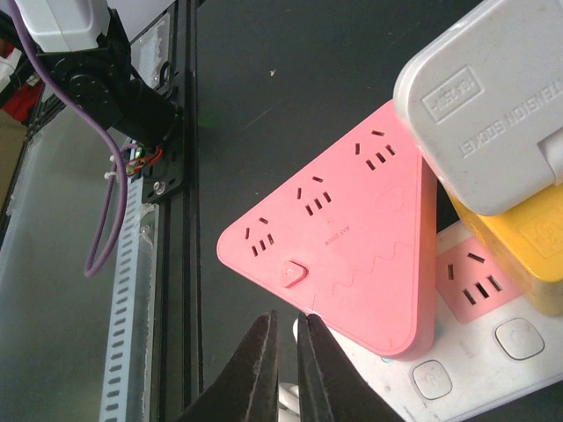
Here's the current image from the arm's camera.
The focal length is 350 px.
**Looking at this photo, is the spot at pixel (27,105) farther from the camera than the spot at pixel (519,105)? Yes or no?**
yes

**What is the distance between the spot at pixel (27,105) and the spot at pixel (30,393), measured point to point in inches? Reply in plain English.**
It comes to 52.7 inches.

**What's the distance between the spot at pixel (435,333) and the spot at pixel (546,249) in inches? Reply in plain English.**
Estimated: 3.1 inches.

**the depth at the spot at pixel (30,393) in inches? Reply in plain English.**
Roughly 15.9 inches from the viewpoint.

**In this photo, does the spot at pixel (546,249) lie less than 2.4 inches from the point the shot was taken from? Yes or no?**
no

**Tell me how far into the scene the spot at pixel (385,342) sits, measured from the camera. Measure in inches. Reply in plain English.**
Around 5.8 inches.

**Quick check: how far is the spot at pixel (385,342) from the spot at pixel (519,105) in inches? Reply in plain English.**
Roughly 4.0 inches.

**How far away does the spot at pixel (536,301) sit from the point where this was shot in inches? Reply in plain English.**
Its depth is about 5.0 inches.

